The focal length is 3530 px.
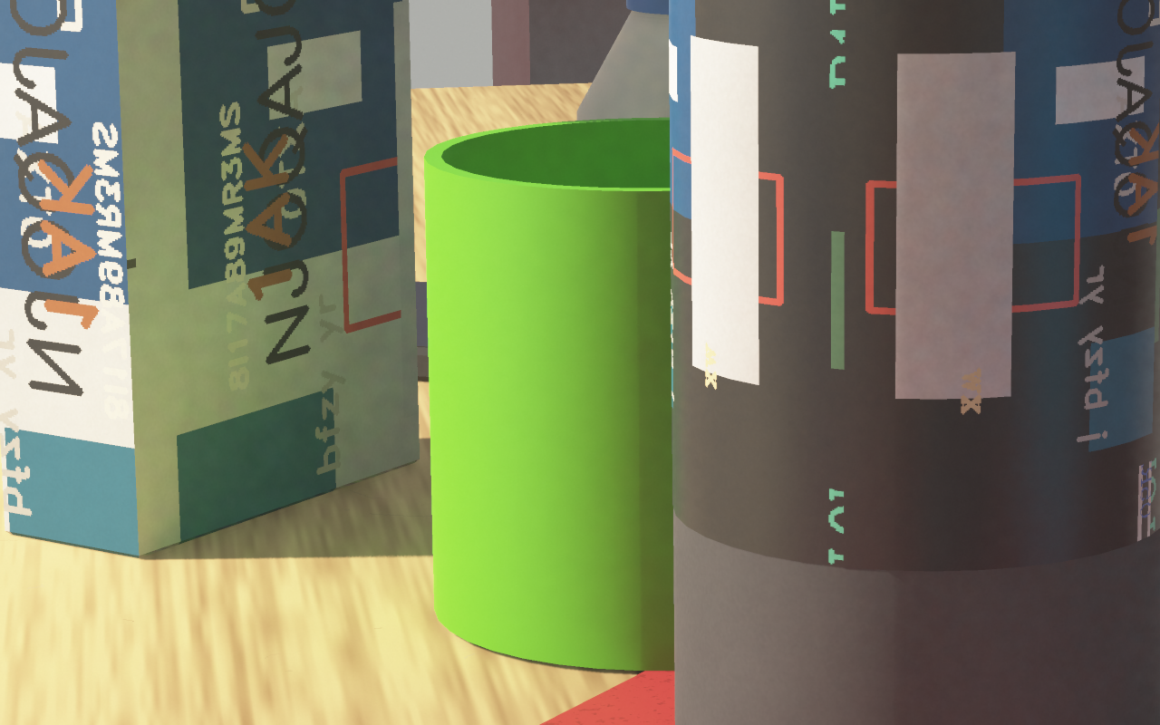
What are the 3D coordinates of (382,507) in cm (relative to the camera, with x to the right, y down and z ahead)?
(-3.9, 2.9, 70.6)

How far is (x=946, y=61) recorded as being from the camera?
491mm

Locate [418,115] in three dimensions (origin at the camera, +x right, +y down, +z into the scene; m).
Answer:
(-0.056, -0.086, 1.228)

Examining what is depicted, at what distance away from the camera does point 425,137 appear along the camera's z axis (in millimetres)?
1179

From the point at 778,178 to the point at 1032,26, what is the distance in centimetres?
4.2

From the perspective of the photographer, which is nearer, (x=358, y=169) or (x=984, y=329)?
(x=984, y=329)

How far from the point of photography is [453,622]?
617 mm

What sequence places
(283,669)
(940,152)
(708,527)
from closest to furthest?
(940,152) → (708,527) → (283,669)

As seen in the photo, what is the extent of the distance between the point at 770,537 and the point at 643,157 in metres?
0.15

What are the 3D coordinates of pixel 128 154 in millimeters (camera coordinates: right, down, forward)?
(-84, -39, 655)

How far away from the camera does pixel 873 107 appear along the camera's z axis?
19.44 inches

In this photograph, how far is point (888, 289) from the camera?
1.636ft

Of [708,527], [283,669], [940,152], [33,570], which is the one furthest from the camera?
[33,570]

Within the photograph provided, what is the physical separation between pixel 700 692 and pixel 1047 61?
0.11 metres

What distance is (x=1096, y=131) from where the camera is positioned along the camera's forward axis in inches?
19.68

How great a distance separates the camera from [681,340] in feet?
1.74

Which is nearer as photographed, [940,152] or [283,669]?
[940,152]

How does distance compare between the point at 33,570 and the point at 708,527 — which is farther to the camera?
the point at 33,570

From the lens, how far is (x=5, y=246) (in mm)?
675

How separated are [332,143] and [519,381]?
0.13 meters

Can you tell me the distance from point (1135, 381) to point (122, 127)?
22.1 centimetres

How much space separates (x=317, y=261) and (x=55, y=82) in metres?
0.07

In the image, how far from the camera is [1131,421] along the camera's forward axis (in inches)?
20.27
